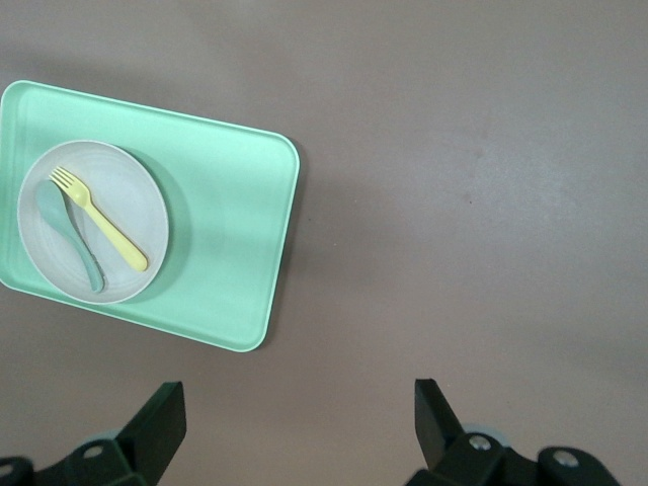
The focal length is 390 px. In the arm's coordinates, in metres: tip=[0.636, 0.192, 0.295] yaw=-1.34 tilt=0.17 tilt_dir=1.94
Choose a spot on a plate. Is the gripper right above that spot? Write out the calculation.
Plate: at (132, 192)
Going straight down, the gripper lands at: (357, 260)
Offset right in the picture ≈ -0.273 m
Offset up in the picture ≈ 0.083 m
Picture right, in the arm's axes = (cos(yaw), sin(yaw)) = (cos(-1.34), sin(-1.34)) = (0.229, -0.973)
Picture up, in the arm's axes = (-sin(yaw), cos(yaw)) = (0.973, 0.229)
Move = offset right × picture right + offset up × picture up = -0.273 × (0.229, -0.973) + 0.083 × (0.973, 0.229) = (0.018, 0.285) m
Goal = tip + move = (0.636, 0.192) + (0.018, 0.285) = (0.654, 0.477) m
Distance to move = √(0.018² + 0.285²) = 0.286 m
Lined up (within 0.02 m)? 0.286 ≥ 0.02, so no
